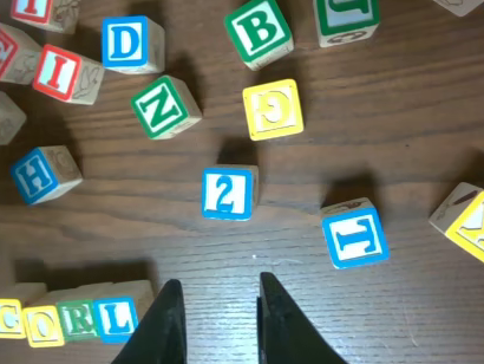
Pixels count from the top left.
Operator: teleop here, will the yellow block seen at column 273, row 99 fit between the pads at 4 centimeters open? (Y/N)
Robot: Y
